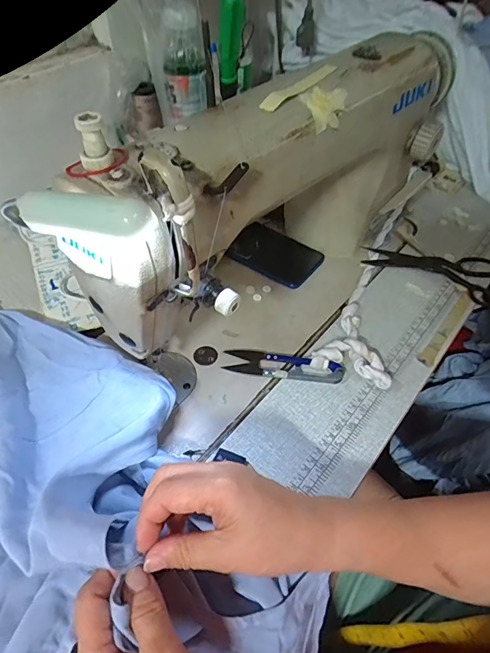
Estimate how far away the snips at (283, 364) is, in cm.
42.4
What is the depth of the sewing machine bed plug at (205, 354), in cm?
43.5
